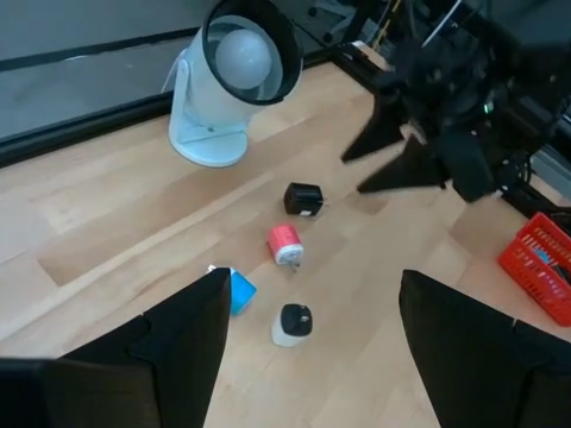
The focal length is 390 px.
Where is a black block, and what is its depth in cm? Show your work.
Location: (305, 197)
Opposite edges: (283, 197), (322, 201)
Size in the image = √((322 − 283)² + (201 − 197)²) = 39 px
Actual size ≈ 4.9 cm
Distance = focal length × actual size / size in the image = 390 × 4.9 / 39 = 49.0 cm
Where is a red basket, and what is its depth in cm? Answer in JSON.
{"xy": [560, 268], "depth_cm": 58.9}
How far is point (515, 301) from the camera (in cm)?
55.4
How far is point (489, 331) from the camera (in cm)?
6.9
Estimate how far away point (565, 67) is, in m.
0.275
